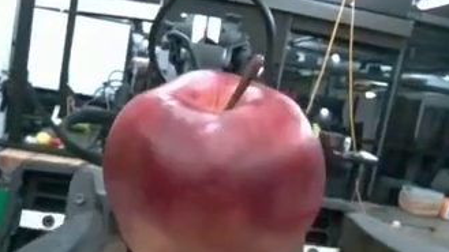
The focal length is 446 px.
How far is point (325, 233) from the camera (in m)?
0.240
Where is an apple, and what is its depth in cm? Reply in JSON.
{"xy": [215, 181], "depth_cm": 10.9}
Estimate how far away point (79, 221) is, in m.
0.099
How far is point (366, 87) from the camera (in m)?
4.794
